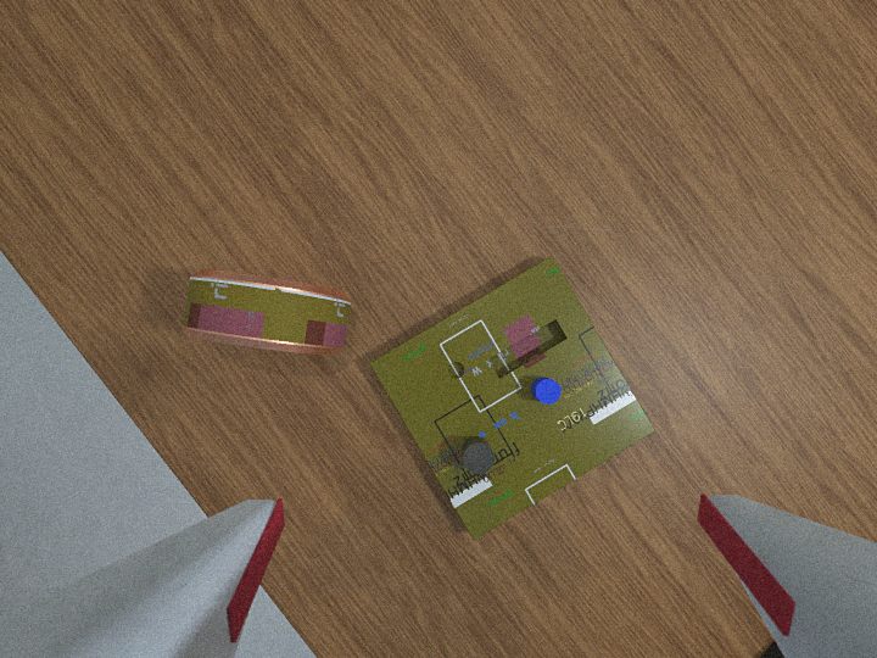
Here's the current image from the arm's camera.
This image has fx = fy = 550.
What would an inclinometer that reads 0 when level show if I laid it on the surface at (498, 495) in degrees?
0 degrees

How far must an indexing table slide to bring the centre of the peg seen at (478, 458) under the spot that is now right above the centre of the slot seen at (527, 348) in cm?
7cm

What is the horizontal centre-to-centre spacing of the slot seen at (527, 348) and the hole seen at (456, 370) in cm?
4cm

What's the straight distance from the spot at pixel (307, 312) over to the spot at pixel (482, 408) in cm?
12cm

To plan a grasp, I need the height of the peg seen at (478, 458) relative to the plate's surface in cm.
2cm

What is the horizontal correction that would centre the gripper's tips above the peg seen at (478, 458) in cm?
4cm

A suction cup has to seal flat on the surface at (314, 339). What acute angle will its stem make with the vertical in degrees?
49 degrees

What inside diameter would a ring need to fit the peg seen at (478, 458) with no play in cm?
2cm

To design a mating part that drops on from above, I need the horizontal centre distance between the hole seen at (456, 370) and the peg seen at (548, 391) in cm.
5cm

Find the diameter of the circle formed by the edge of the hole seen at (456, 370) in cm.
1cm

